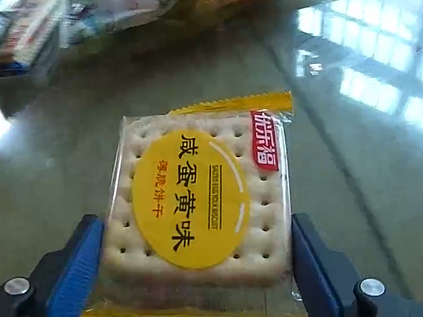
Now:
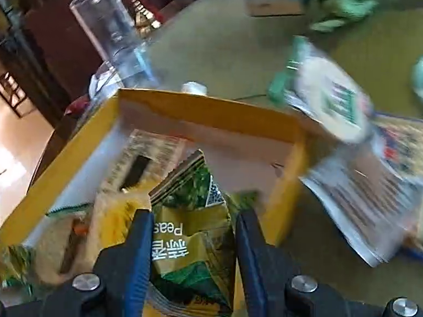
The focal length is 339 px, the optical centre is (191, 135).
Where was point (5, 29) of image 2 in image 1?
out of view
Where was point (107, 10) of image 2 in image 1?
out of view
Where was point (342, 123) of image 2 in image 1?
out of view
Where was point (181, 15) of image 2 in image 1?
out of view
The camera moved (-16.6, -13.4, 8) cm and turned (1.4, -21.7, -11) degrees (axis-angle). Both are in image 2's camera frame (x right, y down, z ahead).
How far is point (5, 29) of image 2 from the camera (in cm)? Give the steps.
Same point in image 1: out of view, so can't triangulate
Estimated depth: about 116.2 cm
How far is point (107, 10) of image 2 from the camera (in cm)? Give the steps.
Same point in image 1: out of view, so can't triangulate
Estimated depth: about 51.1 cm
